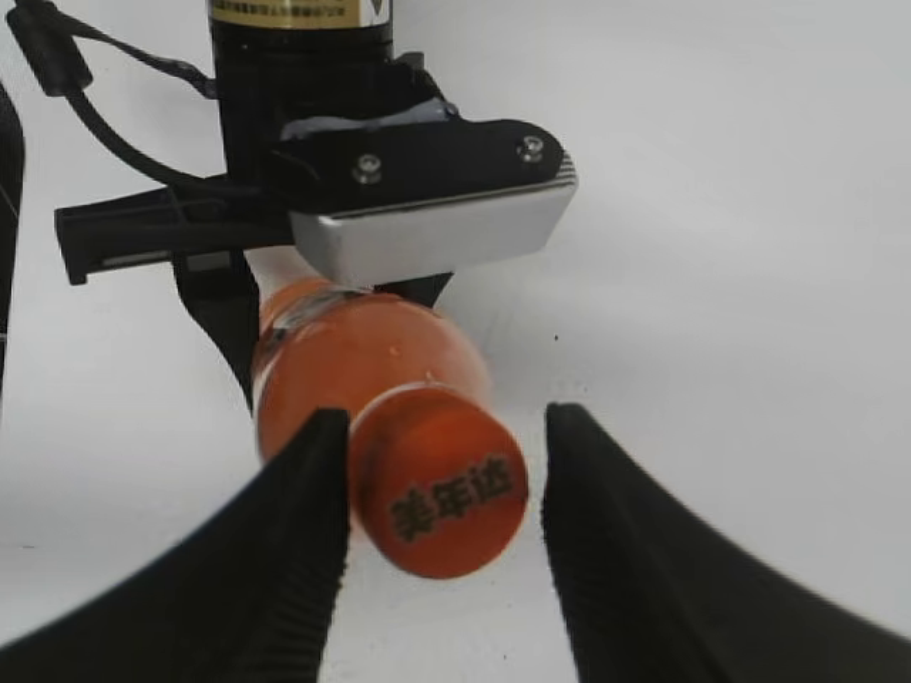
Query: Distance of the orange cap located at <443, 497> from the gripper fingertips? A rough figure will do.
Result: 8 millimeters
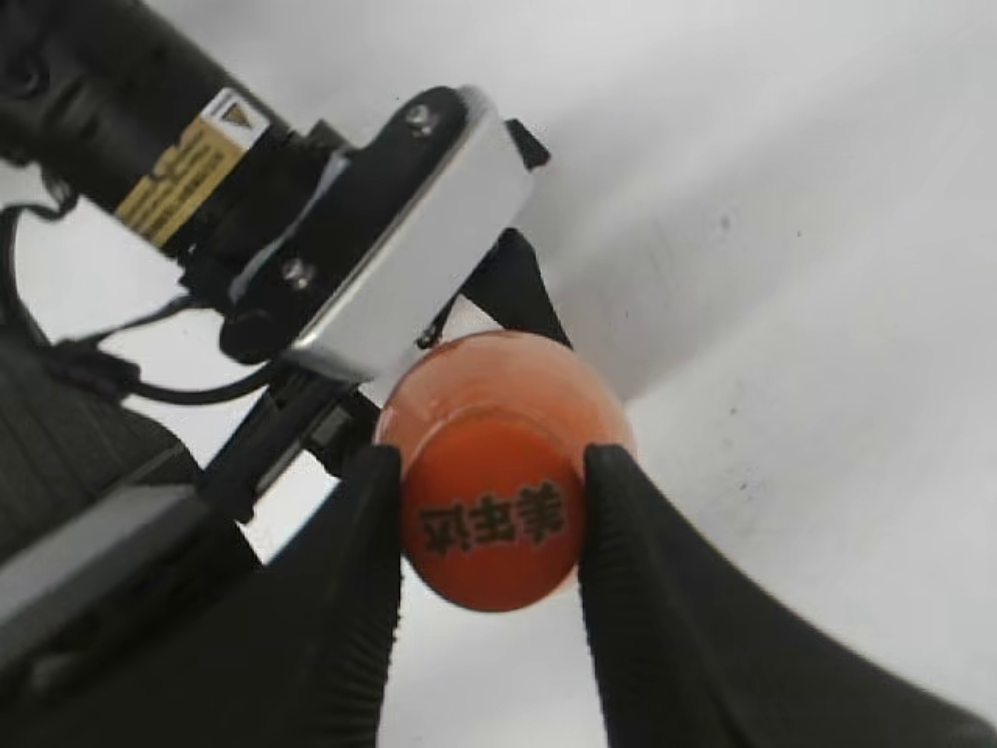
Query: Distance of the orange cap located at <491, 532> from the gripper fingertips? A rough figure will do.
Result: 7 millimeters
